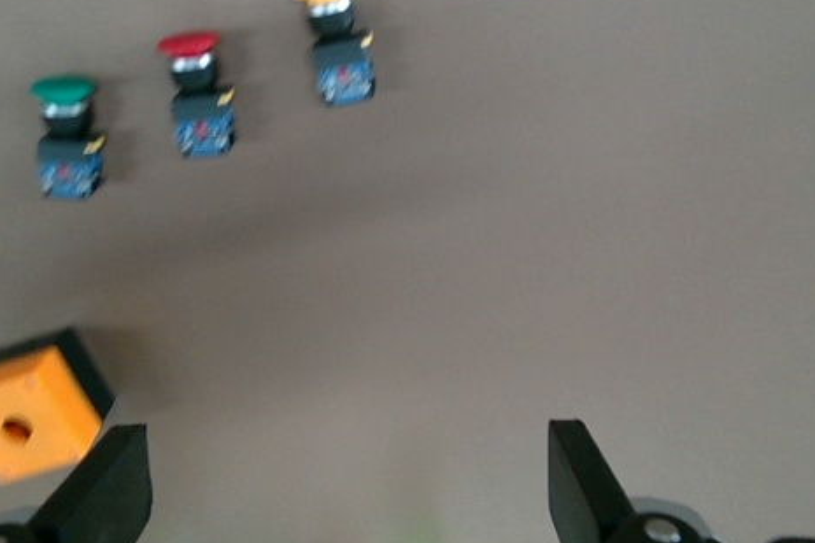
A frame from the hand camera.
sideways and up-down TCP shift to the yellow button at <332, 42>:
left 2.5 cm, up 12.0 cm
the yellow button at <332, 42> forward separation from the fingertips along the gripper's axis:
28.7 cm
